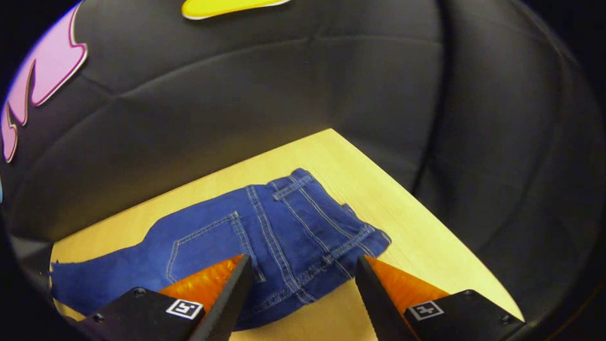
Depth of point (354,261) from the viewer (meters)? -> approx. 0.183 meters
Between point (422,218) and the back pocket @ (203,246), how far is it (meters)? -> approx. 0.278 meters
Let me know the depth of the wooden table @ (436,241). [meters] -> approx. 0.199 meters
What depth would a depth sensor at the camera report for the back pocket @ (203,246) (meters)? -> approx. 0.212 meters
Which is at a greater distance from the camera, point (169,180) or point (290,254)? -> point (169,180)
